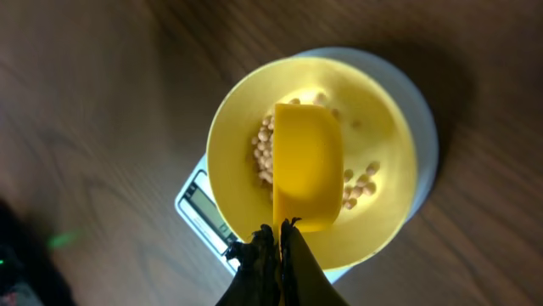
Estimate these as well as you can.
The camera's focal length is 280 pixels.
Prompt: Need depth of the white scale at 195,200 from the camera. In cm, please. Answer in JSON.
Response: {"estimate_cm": 26.3}

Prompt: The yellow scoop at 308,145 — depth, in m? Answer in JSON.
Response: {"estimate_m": 0.113}

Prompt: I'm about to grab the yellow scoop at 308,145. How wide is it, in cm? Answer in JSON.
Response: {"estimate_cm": 2.9}

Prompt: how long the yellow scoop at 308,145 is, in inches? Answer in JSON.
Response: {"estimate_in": 2.1}

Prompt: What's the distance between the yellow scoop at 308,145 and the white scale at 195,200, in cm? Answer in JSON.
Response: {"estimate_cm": 18.0}

